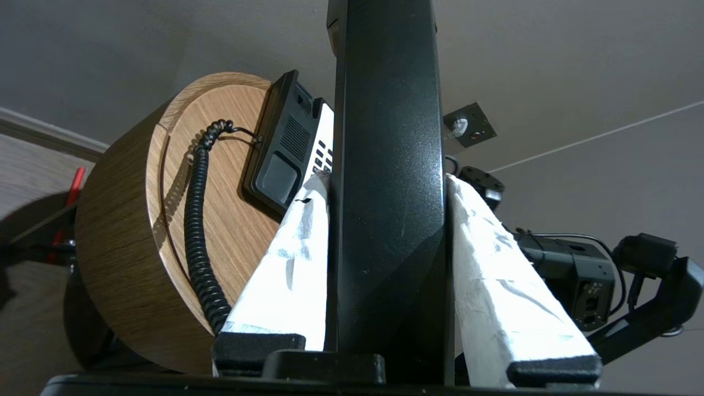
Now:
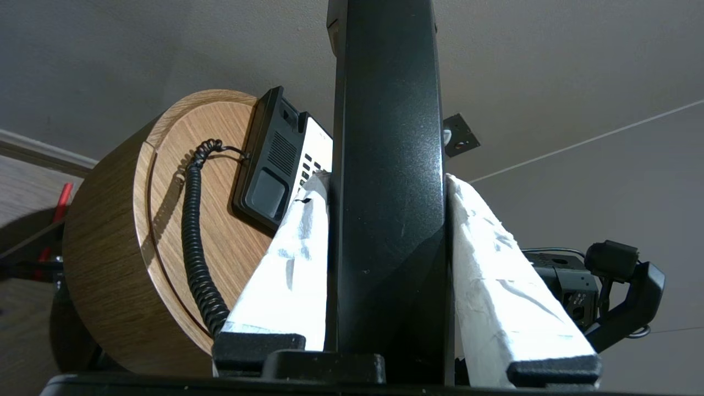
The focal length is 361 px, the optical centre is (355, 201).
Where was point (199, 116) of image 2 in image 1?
[213, 99]
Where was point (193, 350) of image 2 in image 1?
[205, 337]
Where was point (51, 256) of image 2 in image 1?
[64, 240]
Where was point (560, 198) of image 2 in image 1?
[578, 192]
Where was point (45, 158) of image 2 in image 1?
[58, 141]
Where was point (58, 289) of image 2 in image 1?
[71, 272]
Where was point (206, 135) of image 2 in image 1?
[219, 118]
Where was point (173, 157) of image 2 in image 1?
[186, 140]
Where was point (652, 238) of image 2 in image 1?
[673, 234]
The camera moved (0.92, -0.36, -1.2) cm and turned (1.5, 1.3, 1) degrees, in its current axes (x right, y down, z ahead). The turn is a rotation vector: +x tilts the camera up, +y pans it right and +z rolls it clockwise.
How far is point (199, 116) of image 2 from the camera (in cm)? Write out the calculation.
Match in image 1: (213, 99)
Lens distortion: small
Without the rotation = (213, 99) rotated by (-1.5, -1.3, -1) degrees = (203, 111)
Disparity in y = 111 − 116 = -5 px, too small to triangulate
Estimated depth ≈ 45.7 cm
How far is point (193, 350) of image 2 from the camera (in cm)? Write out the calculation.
Match in image 1: (205, 337)
Lens distortion: small
Without the rotation = (205, 337) rotated by (-1.5, -1.3, -1) degrees = (196, 352)
Disparity in x = 196 − 193 = 3 px, too small to triangulate
Estimated depth ≈ 35.0 cm
